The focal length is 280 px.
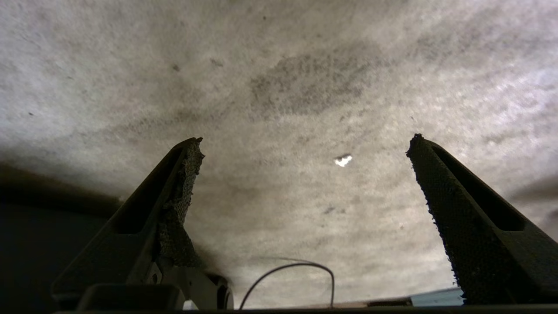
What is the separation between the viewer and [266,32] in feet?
0.620

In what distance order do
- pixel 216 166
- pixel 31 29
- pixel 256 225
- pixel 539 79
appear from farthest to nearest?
pixel 256 225 > pixel 216 166 > pixel 539 79 > pixel 31 29

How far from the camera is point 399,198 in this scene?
387 mm

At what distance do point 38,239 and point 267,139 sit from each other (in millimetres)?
261

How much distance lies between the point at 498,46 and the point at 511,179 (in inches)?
9.02

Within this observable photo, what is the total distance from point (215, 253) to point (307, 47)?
46.8cm

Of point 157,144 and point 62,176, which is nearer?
point 157,144

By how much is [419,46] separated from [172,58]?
175 millimetres

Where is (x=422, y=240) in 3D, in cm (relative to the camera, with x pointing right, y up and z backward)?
(25.4, -15.3, -50.6)

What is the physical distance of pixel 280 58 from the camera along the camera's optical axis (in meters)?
0.206

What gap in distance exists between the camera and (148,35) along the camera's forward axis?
0.189 m

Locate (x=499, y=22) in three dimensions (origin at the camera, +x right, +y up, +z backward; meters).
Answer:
(0.144, 0.087, -0.186)

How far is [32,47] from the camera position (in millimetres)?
194

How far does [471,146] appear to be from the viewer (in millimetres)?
297

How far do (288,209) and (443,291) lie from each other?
2.173 ft

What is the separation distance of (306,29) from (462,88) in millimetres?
143

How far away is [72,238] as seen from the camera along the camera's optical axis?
30.9 cm

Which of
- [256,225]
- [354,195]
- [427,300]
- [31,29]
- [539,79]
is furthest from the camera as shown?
[427,300]

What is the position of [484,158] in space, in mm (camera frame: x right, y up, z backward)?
(227, -4, -315)

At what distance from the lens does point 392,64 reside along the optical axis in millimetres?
212

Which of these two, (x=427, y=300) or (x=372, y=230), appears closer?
(x=372, y=230)

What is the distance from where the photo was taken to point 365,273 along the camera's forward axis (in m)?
0.674
